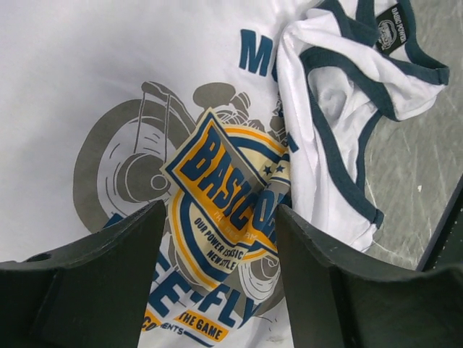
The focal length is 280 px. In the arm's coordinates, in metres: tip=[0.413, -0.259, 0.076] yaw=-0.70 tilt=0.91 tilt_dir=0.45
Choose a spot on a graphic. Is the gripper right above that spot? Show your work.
Graphic: pixel (221, 192)
Going straight down, the gripper lands at: (189, 197)
Error right in the image ≈ 0.025 m
Error up in the image ≈ 0.001 m
Image right, in the arm's axes = (cos(yaw), sin(yaw)) = (cos(-0.70), sin(-0.70)) = (0.765, -0.644)
Image up, in the arm's axes = (-sin(yaw), cos(yaw)) = (0.644, 0.765)
Move = error right × image right + error up × image up = 0.025 × (0.765, -0.644) + 0.001 × (0.644, 0.765) = (0.020, -0.015) m
Target = tip + move = (0.413, -0.259) + (0.020, -0.015) = (0.433, -0.274) m
Distance to move = √(0.020² + (-0.015)²) = 0.025 m
Lined up (within 0.02 m)? 0.025 ≥ 0.02, so no
